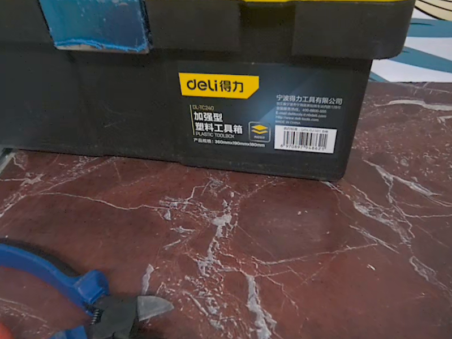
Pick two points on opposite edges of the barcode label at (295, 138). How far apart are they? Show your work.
True size: about 4.1 cm
Endpoints: (275, 137), (334, 141)
Apparent size = sqrt((334 - 275)^2 + (141 - 137)^2) = 59 px
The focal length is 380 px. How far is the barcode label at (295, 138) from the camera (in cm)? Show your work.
Depth = focal length * true size / apparent size = 380 * 4.1 / 59 = 26.4 cm
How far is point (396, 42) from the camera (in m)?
0.206
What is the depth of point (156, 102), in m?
0.273
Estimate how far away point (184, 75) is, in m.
0.253
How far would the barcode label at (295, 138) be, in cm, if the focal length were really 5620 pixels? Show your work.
Depth = focal length * true size / apparent size = 5620 * 4.1 / 59 = 390.5 cm
